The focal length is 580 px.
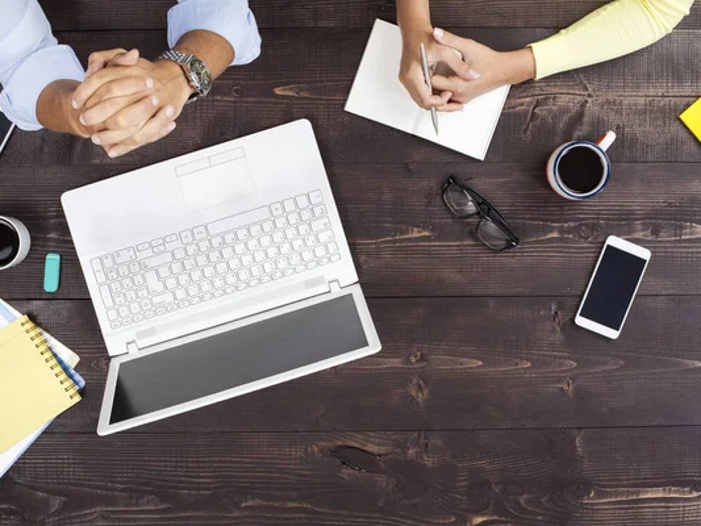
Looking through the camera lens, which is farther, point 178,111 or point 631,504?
point 631,504

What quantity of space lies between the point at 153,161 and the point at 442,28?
1.91 ft

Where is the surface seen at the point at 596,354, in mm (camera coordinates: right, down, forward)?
(457, 170, 1087)

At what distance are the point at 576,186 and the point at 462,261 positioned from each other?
0.24 meters

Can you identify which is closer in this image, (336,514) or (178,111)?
(178,111)

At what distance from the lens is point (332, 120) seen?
1.06m

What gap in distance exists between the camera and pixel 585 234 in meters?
1.08

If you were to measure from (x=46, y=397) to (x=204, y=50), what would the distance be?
0.67 meters

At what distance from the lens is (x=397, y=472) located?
1.09 metres

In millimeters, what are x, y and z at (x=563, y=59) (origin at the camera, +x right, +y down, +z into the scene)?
(372, -356, 1021)

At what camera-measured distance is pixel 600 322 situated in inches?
42.2

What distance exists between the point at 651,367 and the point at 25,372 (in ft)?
3.75

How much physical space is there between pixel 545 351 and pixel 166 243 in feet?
2.36

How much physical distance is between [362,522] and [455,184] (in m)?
0.65

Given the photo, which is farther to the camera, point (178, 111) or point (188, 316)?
point (188, 316)

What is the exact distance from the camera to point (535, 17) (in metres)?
1.06

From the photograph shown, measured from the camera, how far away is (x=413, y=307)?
3.54 feet

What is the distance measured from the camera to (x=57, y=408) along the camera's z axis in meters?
1.03

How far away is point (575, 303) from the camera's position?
108 centimetres

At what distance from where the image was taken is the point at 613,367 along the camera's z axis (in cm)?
109

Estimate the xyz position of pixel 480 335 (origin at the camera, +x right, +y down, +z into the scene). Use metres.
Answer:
(0.24, 0.14, 1.08)
